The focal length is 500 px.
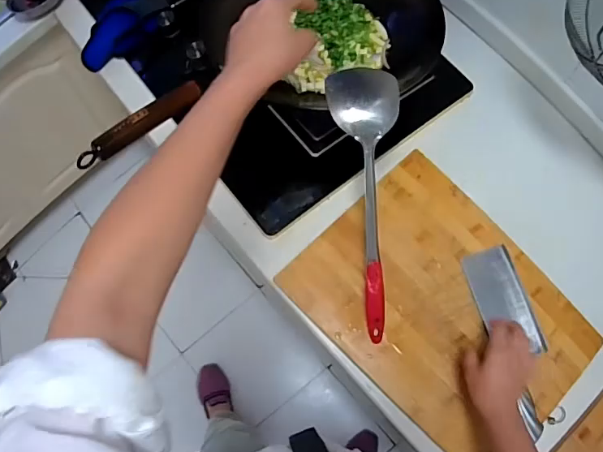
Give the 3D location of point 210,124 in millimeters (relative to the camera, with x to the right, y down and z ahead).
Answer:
(-69, -77, 369)

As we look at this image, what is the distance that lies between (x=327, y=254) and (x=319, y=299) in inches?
2.58

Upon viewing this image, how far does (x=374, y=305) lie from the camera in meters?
0.645

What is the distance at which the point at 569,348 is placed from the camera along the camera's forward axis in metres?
0.654

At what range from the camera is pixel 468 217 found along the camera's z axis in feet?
2.366

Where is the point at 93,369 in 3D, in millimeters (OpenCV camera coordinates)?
(-108, 71, 232)

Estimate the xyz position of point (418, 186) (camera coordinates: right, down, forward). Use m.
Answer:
(0.175, -0.060, 0.733)

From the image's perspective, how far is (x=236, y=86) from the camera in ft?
1.258

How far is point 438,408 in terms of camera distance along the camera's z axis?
2.067ft

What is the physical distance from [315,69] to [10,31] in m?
0.678

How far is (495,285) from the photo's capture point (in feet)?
2.236

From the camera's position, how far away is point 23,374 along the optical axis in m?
0.218

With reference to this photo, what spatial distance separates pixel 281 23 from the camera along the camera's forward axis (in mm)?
405

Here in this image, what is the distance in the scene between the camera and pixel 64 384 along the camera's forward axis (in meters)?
0.220
